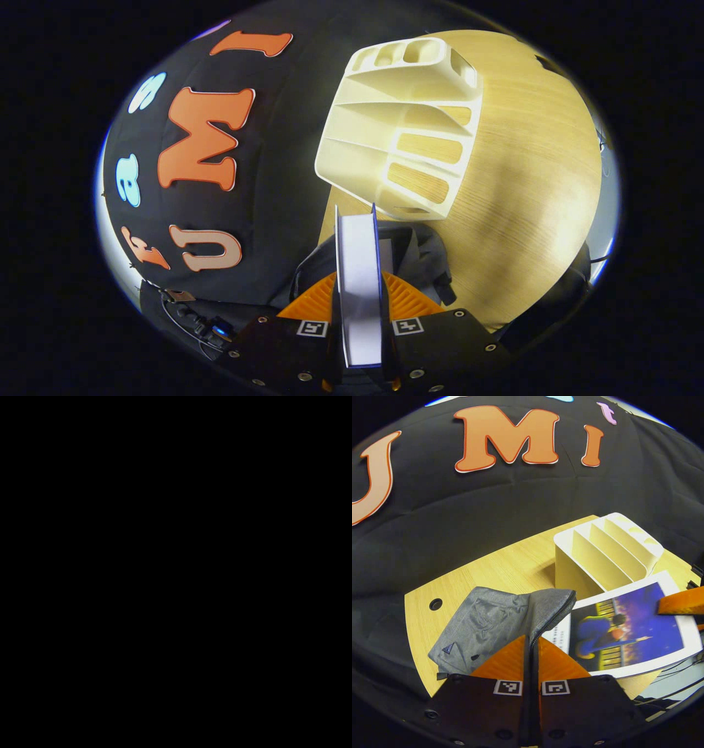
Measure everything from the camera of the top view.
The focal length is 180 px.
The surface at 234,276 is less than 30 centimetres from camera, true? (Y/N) N.
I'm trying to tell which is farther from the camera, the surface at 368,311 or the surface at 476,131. The surface at 476,131.
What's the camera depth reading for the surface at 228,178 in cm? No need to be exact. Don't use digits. Forty-five centimetres.
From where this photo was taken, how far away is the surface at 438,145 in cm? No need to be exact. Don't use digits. Thirty centimetres.
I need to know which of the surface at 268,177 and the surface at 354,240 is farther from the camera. The surface at 268,177.
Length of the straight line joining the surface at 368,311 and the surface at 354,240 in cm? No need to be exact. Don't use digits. Seven centimetres.
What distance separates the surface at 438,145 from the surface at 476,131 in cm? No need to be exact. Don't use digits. Nine centimetres.
